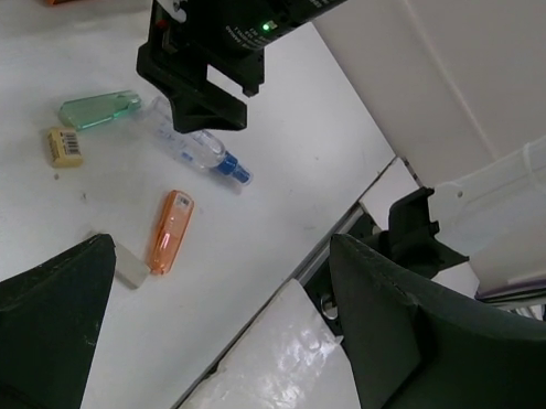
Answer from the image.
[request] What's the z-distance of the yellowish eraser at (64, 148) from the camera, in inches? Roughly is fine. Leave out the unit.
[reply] 14
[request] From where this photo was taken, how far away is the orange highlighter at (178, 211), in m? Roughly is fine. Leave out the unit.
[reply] 0.40
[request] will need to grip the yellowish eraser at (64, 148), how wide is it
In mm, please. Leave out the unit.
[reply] 24
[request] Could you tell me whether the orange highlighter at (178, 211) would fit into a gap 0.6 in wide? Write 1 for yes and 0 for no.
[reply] 0
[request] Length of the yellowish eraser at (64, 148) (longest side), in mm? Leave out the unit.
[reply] 33
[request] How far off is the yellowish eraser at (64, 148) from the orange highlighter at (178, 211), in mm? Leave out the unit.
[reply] 114
